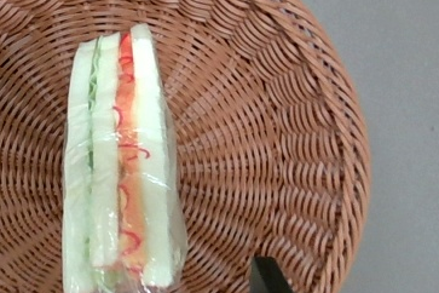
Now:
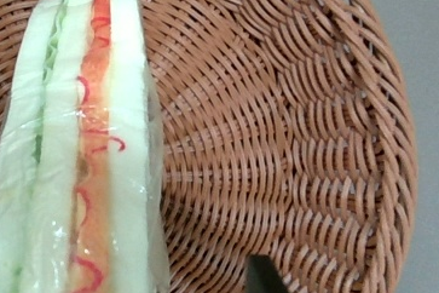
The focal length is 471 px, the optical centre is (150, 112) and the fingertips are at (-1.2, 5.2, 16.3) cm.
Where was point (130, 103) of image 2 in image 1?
[151, 124]
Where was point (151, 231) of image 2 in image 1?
[170, 211]
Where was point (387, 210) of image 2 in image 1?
[348, 186]
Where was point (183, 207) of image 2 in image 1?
[197, 191]
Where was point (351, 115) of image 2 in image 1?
[318, 116]
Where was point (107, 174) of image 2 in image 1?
[138, 175]
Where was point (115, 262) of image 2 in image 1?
[147, 232]
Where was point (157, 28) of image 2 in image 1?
[169, 57]
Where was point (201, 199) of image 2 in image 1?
[211, 184]
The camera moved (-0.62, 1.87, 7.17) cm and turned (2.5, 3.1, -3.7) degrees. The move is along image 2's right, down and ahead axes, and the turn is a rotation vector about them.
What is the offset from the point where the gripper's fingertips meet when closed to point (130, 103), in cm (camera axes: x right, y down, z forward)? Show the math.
In image 1: (151, 124)
Lens distortion: small
Corrected for the turn = (151, 124) rotated by (-2.5, -3.1, 3.7) degrees = (124, 144)
Parallax in y = 144 - 103 = 41 px
Pixels from centre = 144 - 112 = 32 px
Depth = (focal length * move down - pixels from centre * move ahead) / parallax = (471 * 1.87 - 32 * 7.17) / 41 = (880.77 - 229.44) / 41 = 651.33 / 41 = 15.9 cm
Right of the camera = (x - centre x) * depth / focal length = (130 - 150) * 15.9 / 471 = -0.7 cm
Down from the camera = (y - centre y) * depth / focal length = (103 - 112) * 15.9 / 471 = -0.3 cm
Offset = (right, down, depth) - fingertips = (-0.7, -0.3, 15.9) - (-1.2, 5.2, 16.3) = (0.5, -5.5, -0.4) cm
Between the fingers? no
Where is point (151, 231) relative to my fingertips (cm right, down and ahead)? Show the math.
In image 1: (170, 211)
Lens distortion: small
Corrected for the turn = (170, 211) rotated by (-2.5, -3.1, 3.7) degrees = (137, 233)
Parallax in x = 137 - 151 = -14 px
Pixels from centre = 137 - 150 = -13 px
Depth = (focal length * move right - pixels from centre * move ahead) / parallax = (471 * (-0.62) - (-13) * 7.17) / (-14) = (-292.02 - (-93.21)) / (-14) = -198.81 / (-14) = 14.2 cm
Right of the camera = (x - centre x) * depth / focal length = (151 - 150) * 14.2 / 471 = 0.0 cm
Down from the camera = (y - centre y) * depth / focal length = (231 - 112) * 14.2 / 471 = 3.6 cm
Offset = (right, down, depth) - fingertips = (0.0, 3.6, 14.2) - (-1.2, 5.2, 16.3) = (1.2, -1.6, -2.1) cm
Between the fingers? no
